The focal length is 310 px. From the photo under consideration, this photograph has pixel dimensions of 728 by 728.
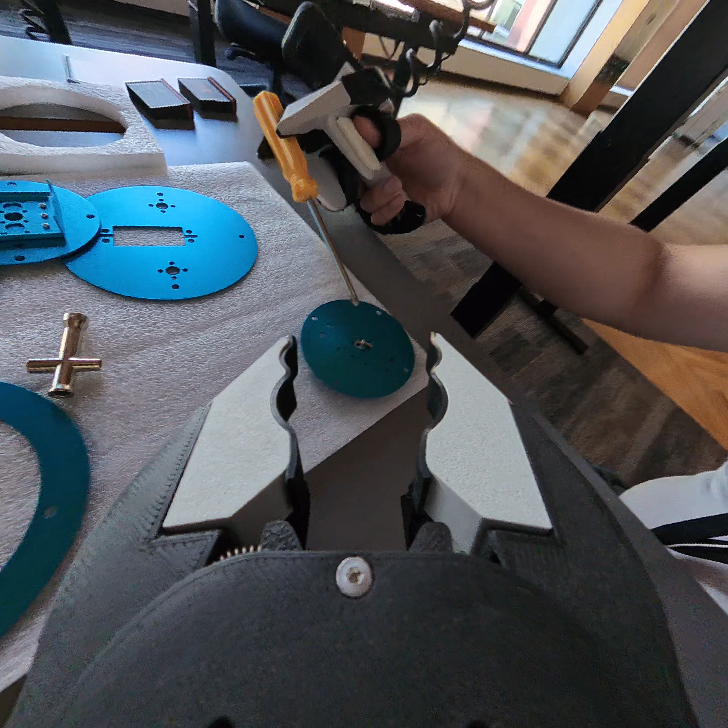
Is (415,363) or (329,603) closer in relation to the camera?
(329,603)

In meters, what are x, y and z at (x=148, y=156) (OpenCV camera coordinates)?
(-0.174, -0.168, 0.248)

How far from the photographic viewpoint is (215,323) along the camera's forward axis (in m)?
0.192

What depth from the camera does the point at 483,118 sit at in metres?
3.423

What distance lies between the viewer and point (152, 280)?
0.193 meters

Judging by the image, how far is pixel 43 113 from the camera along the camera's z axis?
25.5 centimetres

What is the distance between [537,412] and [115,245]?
318 millimetres

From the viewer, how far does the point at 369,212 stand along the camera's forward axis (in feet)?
0.941

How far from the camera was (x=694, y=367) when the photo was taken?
1750 mm

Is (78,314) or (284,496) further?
(78,314)

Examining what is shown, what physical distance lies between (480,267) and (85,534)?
180.8 centimetres

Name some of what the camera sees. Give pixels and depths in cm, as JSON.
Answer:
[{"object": "small teal disc", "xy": [356, 349], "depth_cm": 20.6}]

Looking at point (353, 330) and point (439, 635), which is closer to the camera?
point (439, 635)

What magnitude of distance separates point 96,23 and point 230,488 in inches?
123.61

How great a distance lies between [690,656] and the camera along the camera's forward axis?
0.168 metres

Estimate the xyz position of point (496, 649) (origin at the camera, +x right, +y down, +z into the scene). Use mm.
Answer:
(18, 40, 43)

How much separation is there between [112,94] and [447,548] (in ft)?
1.406

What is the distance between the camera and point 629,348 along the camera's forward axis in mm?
1669
